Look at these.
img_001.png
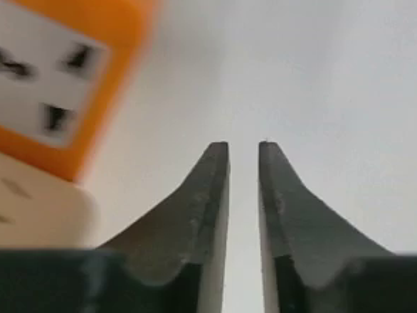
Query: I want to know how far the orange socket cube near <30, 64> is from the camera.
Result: Roughly 145mm.
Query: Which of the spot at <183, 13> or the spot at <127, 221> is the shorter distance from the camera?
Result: The spot at <183, 13>.
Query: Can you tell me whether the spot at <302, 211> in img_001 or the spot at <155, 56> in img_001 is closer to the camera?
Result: The spot at <302, 211> in img_001.
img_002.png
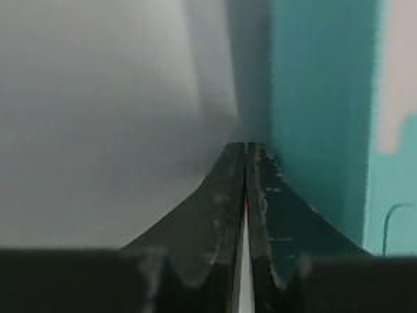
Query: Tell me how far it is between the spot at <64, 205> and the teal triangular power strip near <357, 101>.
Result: Roughly 69mm.
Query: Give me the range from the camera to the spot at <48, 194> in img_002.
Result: Roughly 126mm.
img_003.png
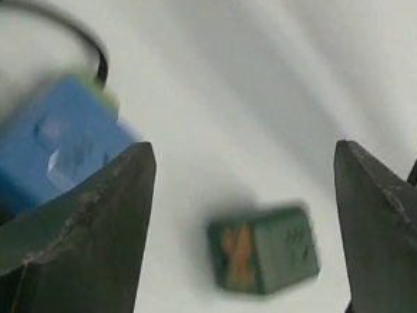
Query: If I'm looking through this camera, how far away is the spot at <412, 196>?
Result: Roughly 102mm.
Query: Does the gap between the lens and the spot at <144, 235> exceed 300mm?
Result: No.
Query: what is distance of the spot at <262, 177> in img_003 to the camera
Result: Roughly 469mm.
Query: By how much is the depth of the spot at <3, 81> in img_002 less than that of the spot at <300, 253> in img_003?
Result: 289mm.
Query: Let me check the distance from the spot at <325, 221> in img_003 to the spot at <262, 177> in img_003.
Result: Roughly 79mm.
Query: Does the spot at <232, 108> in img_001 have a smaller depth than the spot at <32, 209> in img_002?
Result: No.
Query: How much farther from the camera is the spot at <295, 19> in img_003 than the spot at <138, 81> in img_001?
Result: 338mm.
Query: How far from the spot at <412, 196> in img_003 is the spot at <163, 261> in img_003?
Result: Roughly 321mm.
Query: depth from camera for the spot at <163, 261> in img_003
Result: Roughly 409mm.
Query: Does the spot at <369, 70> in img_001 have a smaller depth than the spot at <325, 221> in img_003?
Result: Yes.
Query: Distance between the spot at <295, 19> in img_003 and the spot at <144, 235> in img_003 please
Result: Roughly 417mm.
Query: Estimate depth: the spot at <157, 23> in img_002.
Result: Roughly 129mm.
